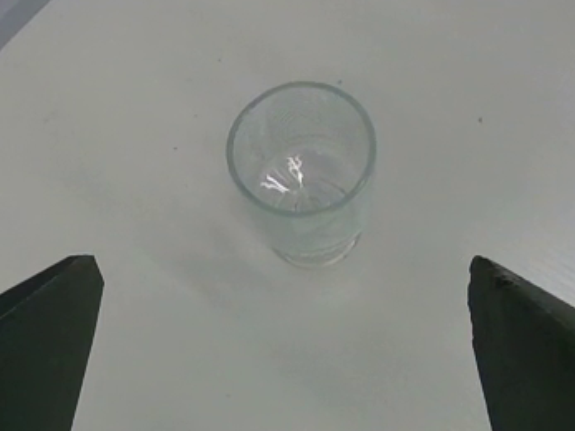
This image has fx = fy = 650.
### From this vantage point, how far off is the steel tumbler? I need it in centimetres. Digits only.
No steel tumbler visible

### Estimate the true distance between the spot at 547,362 and the spot at 52,317. I need it in centimetres. Digits only.
8.7

### Give me the depth of the spot at 269,68. I need it in centimetres. Digits only.
43.6

### Where in the image do you see the small tumbler, and how far from the camera (in centimetres)?
302,174, 35.9 cm

